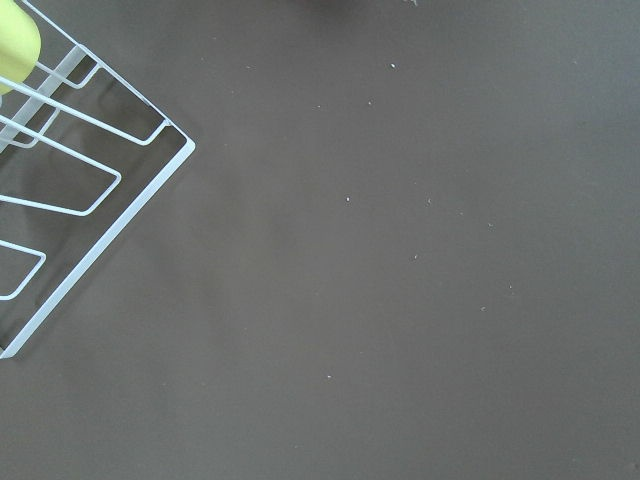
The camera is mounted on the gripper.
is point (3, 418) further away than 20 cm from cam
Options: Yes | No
Yes

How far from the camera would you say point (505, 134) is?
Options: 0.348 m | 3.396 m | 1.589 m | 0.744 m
0.348 m

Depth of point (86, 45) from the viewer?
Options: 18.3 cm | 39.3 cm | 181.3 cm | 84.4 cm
39.3 cm

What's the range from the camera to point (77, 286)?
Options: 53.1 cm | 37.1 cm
37.1 cm

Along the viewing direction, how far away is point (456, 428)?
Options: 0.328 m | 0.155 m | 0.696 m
0.328 m

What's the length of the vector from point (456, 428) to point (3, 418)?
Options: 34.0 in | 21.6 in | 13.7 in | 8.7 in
13.7 in

